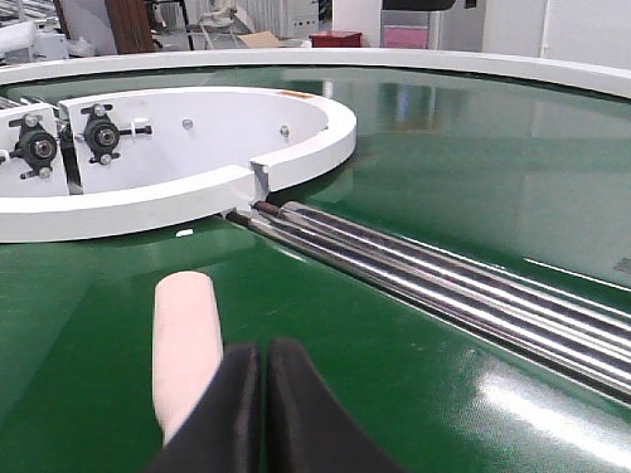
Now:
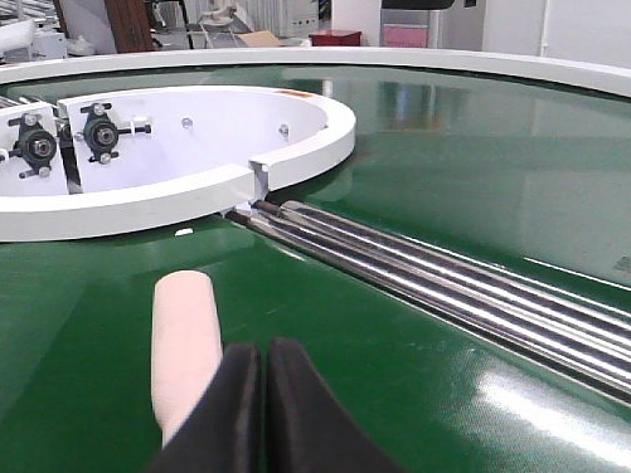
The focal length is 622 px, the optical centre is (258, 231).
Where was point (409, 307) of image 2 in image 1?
[409, 308]
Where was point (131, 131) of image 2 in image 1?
[132, 132]
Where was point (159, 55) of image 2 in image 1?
[159, 57]
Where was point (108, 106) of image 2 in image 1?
[109, 107]
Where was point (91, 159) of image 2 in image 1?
[91, 160]
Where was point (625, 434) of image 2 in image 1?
[624, 435]
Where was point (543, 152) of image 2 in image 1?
[543, 153]
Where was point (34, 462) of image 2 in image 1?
[35, 462]
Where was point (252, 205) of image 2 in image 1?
[253, 206]
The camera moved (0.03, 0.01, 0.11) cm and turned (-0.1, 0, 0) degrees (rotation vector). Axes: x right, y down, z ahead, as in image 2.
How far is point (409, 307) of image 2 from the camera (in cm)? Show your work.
Same point in image 1: (409, 308)
Lens distortion: small
Without the rotation = (409, 308) rotated by (0.1, 0, 0) degrees = (409, 307)
Disparity in x = 409 − 409 = 0 px, too small to triangulate
Depth ≈ 46.7 cm
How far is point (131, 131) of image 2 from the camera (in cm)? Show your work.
Same point in image 1: (132, 132)
Lens distortion: small
Without the rotation = (132, 132) rotated by (0.1, 0, 0) degrees = (132, 131)
Disparity in x = 132 − 131 = 1 px, too small to triangulate
Depth ≈ 112.2 cm
